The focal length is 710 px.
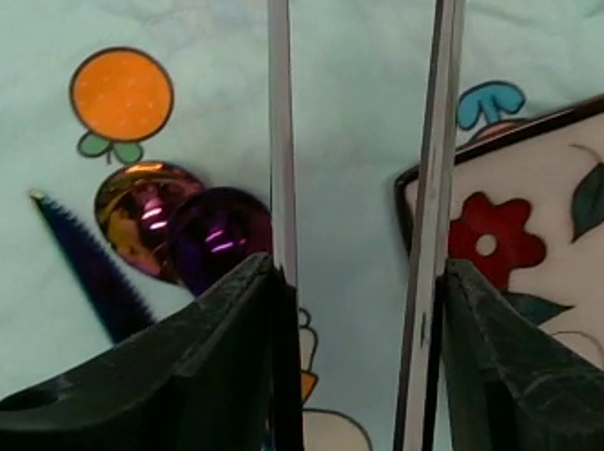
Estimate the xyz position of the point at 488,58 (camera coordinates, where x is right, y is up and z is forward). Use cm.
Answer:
(6.9, 6.1, 25.3)

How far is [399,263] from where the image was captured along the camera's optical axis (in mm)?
271

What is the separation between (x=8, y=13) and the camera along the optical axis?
0.251 meters

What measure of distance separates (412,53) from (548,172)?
6.6cm

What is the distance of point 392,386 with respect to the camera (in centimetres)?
28.4

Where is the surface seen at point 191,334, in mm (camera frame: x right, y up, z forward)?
(-15, -15, 103)

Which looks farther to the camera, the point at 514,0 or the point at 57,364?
the point at 57,364

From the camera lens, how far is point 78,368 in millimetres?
93

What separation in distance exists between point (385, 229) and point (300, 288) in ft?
0.129

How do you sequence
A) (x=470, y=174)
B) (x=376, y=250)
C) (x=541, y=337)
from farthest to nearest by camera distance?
(x=376, y=250)
(x=470, y=174)
(x=541, y=337)

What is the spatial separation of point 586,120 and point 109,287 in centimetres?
18.4

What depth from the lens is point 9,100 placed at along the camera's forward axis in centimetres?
25.7

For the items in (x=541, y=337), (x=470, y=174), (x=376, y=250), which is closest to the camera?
(x=541, y=337)

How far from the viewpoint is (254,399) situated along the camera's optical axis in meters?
0.122

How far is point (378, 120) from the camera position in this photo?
10.18 inches

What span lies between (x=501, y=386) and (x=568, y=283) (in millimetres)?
203

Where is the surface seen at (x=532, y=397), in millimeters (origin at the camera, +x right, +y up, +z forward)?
(25, -18, 74)

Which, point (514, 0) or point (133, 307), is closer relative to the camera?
point (514, 0)

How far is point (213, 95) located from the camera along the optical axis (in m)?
0.257

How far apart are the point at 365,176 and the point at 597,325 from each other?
0.356 ft

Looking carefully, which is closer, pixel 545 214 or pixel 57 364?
pixel 545 214

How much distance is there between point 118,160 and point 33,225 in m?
0.039

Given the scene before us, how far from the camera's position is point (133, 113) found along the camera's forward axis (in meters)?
0.258
